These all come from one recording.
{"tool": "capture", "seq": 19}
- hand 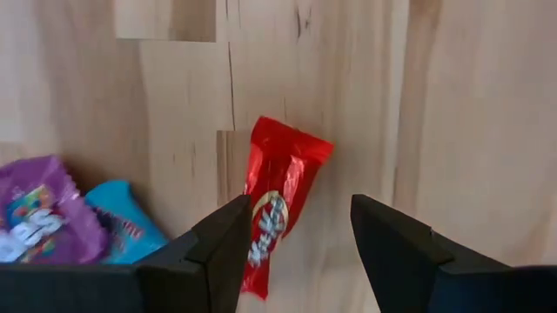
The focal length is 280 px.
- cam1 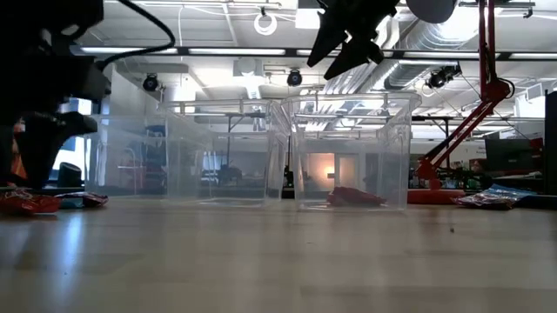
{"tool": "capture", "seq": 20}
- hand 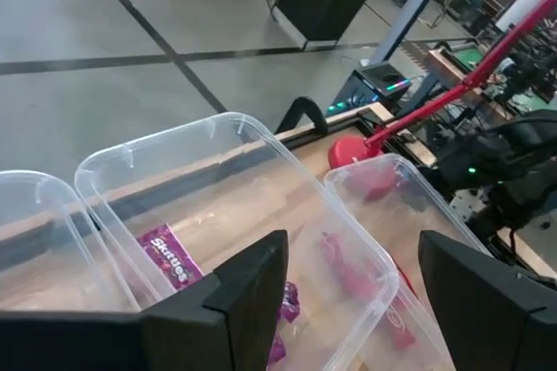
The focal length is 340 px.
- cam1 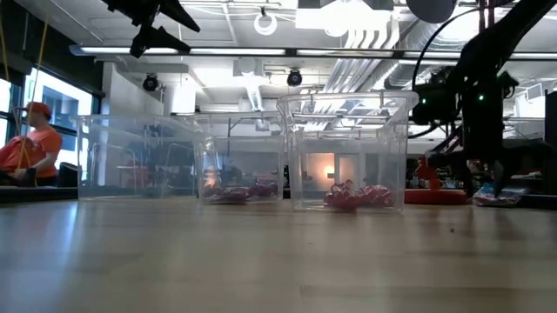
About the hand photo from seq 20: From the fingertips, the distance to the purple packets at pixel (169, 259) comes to 0.344 m.
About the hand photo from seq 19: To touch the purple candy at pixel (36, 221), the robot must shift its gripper 0.123 m left, 0.016 m down and 0.014 m forward.
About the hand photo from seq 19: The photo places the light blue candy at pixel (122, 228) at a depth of 0.134 m.
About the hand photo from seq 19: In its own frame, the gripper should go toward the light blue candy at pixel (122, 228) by 0.086 m left and 0.022 m down.
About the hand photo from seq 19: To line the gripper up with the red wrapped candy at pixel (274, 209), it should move 0.013 m left and 0.011 m down.
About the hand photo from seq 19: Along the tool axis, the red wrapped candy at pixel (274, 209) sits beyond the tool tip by 0.019 m.
